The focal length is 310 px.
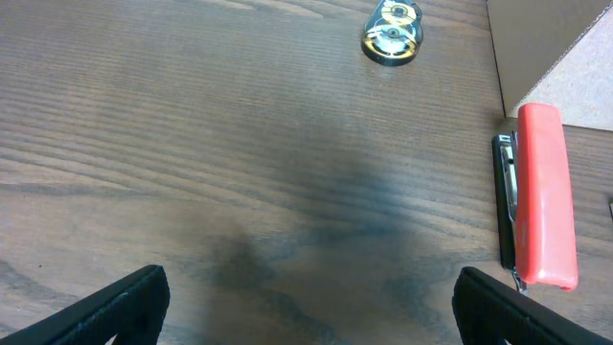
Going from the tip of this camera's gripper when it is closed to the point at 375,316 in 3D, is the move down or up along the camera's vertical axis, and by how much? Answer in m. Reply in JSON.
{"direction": "down", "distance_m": 0.041}

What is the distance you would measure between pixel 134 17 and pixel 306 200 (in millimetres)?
223

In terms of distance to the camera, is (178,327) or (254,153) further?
(254,153)

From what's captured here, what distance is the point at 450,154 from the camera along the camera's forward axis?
0.207m

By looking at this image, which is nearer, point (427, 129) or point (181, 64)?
point (427, 129)

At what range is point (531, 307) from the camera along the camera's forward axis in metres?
0.068

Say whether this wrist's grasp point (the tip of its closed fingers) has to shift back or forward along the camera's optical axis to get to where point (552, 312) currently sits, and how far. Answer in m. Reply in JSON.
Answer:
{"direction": "back", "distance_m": 0.029}

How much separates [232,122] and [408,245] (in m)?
0.140

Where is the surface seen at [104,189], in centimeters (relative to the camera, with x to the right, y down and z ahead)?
(-12.7, 1.0, 19.2)

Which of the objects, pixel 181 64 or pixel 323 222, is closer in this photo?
pixel 323 222

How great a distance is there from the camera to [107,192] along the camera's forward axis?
0.191 m

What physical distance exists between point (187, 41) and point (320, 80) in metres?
0.115

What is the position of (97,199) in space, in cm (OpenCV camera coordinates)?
(-12.9, 1.6, 18.8)

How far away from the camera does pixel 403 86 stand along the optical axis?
0.765 feet

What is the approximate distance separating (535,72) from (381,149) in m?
0.106

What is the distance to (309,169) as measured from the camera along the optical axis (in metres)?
0.200

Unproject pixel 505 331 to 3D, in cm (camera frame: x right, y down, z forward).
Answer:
(4.6, 3.7, 7.3)

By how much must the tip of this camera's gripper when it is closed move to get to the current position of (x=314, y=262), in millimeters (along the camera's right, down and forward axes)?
(4, 16, 79)

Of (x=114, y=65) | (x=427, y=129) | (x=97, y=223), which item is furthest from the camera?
(x=114, y=65)

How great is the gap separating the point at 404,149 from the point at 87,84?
0.235 meters

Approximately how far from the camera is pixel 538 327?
6.2 centimetres

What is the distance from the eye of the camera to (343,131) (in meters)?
0.214

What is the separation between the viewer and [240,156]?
20.3 centimetres

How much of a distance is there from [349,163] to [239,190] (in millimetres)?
71

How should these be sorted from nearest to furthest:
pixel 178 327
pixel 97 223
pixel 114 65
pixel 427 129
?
pixel 178 327, pixel 97 223, pixel 427 129, pixel 114 65

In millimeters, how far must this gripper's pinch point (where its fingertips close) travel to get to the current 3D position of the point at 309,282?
78

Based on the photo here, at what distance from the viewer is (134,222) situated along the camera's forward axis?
0.182m
